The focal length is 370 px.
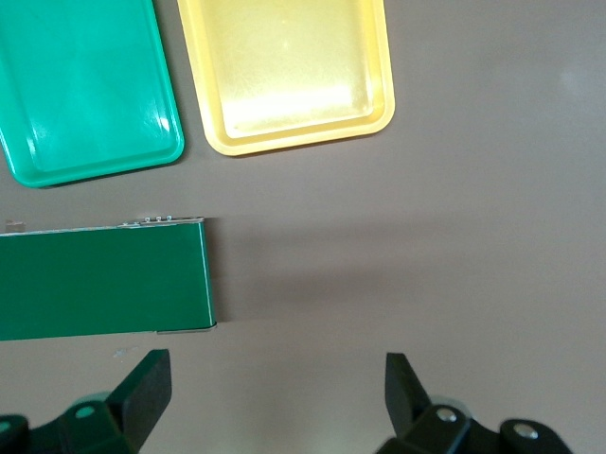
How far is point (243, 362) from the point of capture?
59.3cm

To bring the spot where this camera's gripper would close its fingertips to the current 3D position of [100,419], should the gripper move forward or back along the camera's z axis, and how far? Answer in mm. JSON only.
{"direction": "back", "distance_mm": 60}

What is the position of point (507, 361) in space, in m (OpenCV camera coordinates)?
(0.331, 0.218, 0.593)

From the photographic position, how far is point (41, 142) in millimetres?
529

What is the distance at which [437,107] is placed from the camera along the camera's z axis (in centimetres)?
51.9

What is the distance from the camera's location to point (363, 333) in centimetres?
58.3

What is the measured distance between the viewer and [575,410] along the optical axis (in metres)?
0.61

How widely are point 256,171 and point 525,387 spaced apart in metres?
0.56

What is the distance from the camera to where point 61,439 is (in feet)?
0.32

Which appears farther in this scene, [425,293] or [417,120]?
[425,293]

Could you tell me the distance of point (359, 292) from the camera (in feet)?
1.87

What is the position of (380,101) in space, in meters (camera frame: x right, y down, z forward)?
(0.103, -0.176, 0.505)

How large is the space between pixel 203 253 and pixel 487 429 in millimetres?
435

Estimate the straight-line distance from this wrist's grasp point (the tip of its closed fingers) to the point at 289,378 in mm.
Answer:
474

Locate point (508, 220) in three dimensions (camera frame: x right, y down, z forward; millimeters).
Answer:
(307, -12, 549)

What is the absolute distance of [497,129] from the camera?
525 millimetres

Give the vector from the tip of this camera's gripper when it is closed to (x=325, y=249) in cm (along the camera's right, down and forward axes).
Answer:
(4.1, -2.8, 39.4)

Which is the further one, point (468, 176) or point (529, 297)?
point (529, 297)

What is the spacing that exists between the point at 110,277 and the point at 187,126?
23.7cm

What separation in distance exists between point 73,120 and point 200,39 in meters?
0.22

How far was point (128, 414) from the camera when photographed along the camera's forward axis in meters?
0.12

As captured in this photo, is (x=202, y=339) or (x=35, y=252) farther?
(x=202, y=339)

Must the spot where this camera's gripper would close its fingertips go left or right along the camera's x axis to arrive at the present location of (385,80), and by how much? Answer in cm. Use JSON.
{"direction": "right", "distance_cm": 11.9}

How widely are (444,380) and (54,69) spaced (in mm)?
757

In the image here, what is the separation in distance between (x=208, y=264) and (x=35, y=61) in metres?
0.37
